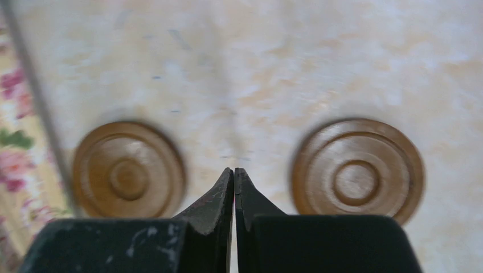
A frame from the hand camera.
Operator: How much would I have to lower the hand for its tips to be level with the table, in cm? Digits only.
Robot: 7.3
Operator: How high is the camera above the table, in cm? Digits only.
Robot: 21.6
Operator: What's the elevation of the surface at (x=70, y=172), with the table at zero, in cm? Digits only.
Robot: 0.0
